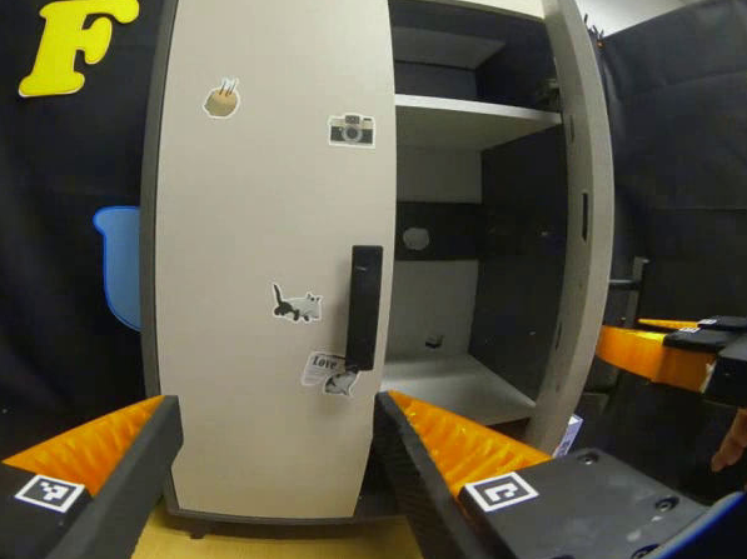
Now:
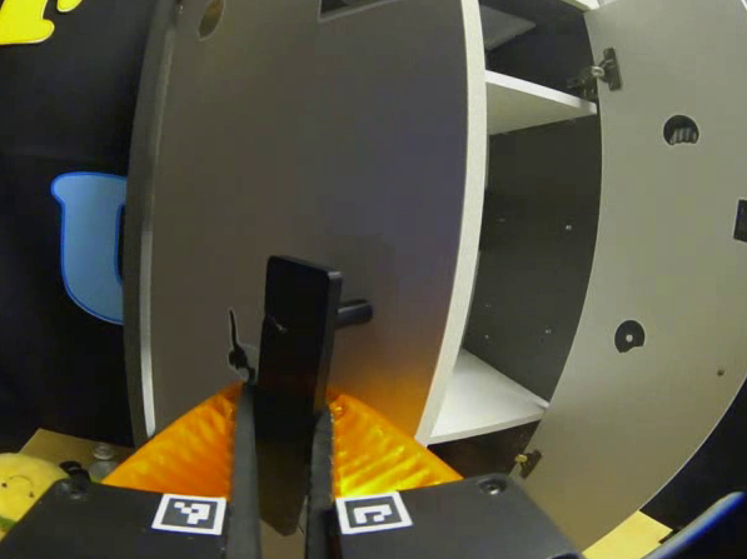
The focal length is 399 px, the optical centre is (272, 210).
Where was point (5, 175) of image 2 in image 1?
[52, 211]
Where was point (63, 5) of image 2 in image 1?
[90, 58]
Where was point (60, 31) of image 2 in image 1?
[90, 82]
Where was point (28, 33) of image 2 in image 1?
[62, 84]
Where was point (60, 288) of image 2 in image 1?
[105, 310]
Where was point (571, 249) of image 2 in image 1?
[549, 255]
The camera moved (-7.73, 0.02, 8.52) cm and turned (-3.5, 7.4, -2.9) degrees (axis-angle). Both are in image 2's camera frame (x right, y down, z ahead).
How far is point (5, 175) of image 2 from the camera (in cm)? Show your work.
In image 1: (52, 211)
Lens distortion: too large to triangulate
Estimated depth ≈ 63.2 cm
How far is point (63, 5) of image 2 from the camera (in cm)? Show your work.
In image 1: (90, 58)
Lens distortion: too large to triangulate
Estimated depth ≈ 62.7 cm
